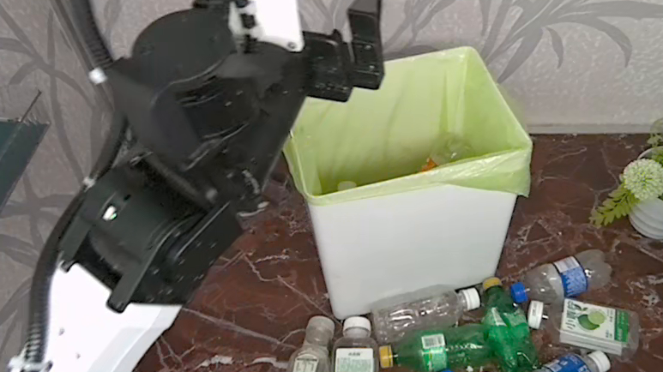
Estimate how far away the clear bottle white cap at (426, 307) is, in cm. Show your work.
Physical span ~ 17.5 cm
Edges: (371, 324), (481, 290)
Span in the image = sqrt((481 - 371)**2 + (324 - 290)**2) = 115 px
Focal length ~ 630 px
Distance = focal length * physical span / span in the image = 630 * 17.5 / 115 = 95.9 cm
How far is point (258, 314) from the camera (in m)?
0.989
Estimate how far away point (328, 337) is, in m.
0.940
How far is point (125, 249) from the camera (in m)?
0.370
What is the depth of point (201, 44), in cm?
34.6
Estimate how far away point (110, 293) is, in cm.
36.8
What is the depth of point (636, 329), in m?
0.966
